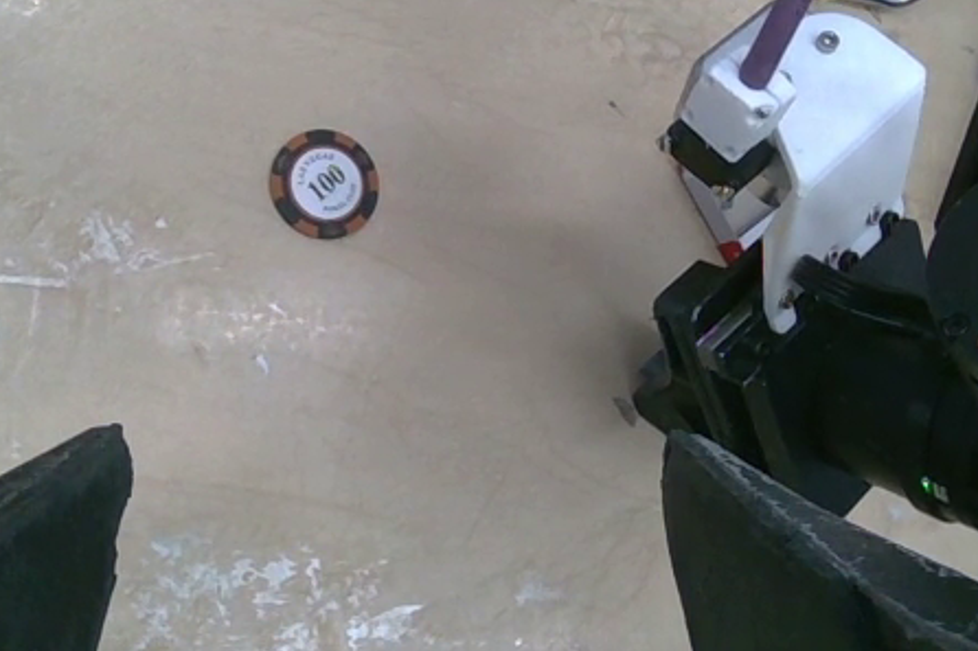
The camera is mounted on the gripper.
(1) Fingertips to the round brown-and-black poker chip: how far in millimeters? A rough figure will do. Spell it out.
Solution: Two hundred six millimetres
